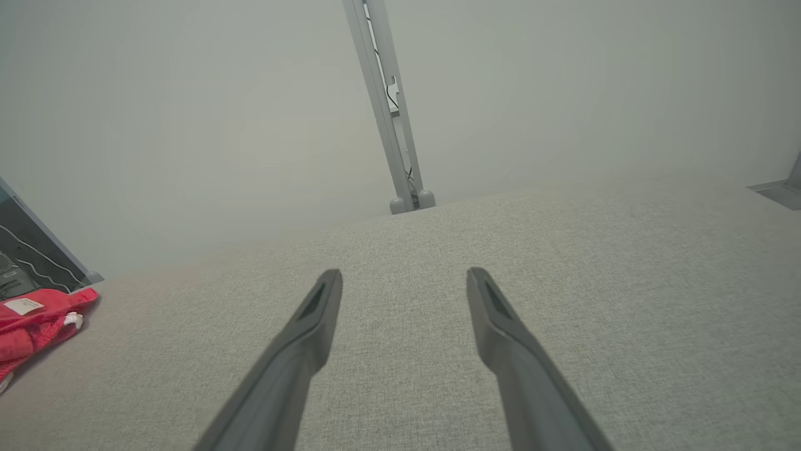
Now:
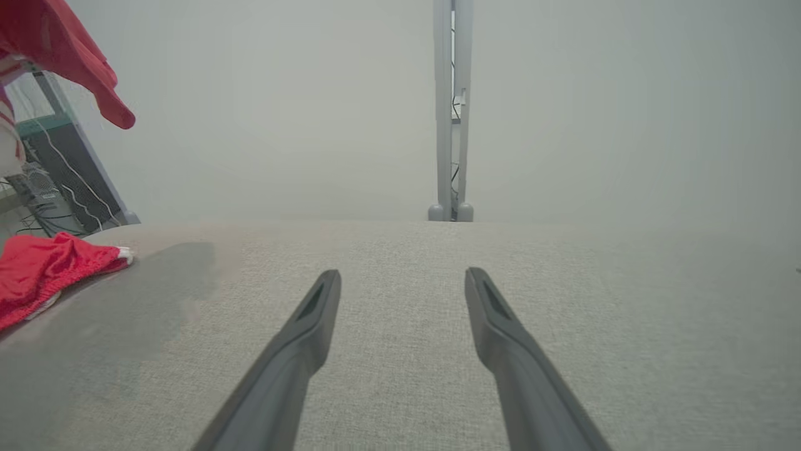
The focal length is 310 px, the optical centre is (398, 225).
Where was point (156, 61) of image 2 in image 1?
[77, 114]
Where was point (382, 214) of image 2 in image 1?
[345, 219]
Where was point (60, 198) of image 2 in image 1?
[22, 273]
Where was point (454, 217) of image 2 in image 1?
[416, 205]
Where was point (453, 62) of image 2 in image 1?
[377, 53]
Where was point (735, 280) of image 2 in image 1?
[675, 211]
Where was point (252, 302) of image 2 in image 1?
[201, 342]
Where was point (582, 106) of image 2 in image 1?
[512, 71]
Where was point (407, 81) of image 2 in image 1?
[335, 81]
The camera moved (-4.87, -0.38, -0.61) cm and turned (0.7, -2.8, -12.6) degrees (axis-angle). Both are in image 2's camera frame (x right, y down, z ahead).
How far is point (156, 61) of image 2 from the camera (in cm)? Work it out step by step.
Match in image 1: (77, 114)
Lens distortion: too large to triangulate
Estimated depth ≈ 69.4 cm
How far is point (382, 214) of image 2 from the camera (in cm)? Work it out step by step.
Match in image 1: (345, 219)
Lens distortion: small
Corrected for the turn = (345, 219) rotated by (-0.7, 2.8, 12.6) degrees = (363, 213)
Parallax in x = 363 - 382 = -19 px
Pixels from centre = 363 - 398 = -35 px
Depth = (focal length × move right - pixels from centre × move ahead) / parallax = (310 × (-4.87) - (-35) × (-0.61)) / (-19) = (-1509.7 - 21.35) / (-19) = -1531.05 / (-19) = 80.6 cm
